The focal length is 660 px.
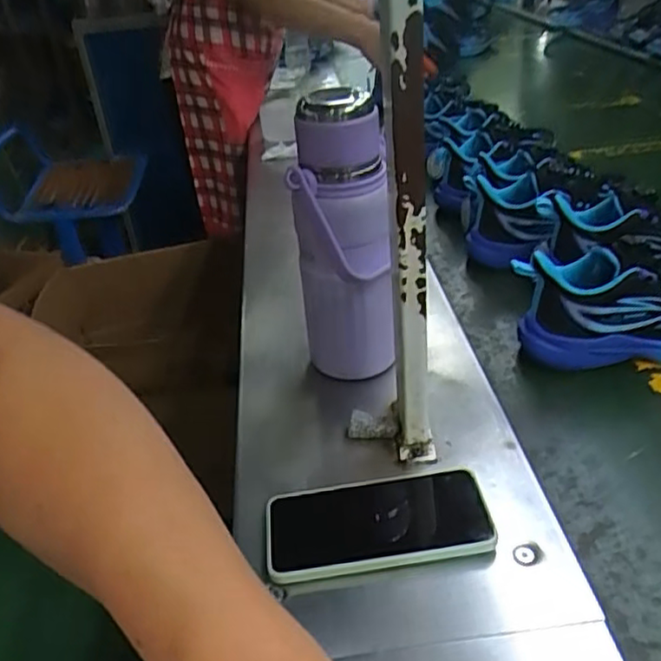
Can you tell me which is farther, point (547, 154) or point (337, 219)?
point (547, 154)

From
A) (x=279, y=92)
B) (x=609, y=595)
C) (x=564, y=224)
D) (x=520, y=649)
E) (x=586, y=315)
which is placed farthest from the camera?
(x=279, y=92)

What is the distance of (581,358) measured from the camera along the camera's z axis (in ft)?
2.140

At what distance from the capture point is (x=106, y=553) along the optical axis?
0.682 feet

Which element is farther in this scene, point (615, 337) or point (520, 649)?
point (615, 337)

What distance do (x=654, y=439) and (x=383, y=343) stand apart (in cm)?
24.9

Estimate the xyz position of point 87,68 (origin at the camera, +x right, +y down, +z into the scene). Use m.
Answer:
(-0.611, -0.659, 1.660)

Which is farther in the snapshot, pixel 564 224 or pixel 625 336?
pixel 564 224

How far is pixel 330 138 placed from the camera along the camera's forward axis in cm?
53.2

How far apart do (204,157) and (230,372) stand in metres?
0.518

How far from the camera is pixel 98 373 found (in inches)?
10.30

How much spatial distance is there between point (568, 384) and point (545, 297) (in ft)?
0.301

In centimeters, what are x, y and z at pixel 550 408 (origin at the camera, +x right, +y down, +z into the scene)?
(20.9, 7.4, 62.9)

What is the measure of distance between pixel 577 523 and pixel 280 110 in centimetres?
95.0

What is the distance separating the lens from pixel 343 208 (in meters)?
0.554

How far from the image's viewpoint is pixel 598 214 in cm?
76.8

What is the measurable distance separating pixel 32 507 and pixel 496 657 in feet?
0.983

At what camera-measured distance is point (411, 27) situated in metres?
0.404

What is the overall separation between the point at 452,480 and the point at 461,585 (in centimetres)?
8.7

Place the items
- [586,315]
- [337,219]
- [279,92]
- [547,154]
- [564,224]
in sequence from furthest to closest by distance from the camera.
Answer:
[279,92] > [547,154] > [564,224] > [586,315] > [337,219]

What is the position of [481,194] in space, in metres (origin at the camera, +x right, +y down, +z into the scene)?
(0.195, -0.176, 0.855)

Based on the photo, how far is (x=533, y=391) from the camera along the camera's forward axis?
2.149 ft

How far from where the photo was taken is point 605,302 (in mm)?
623
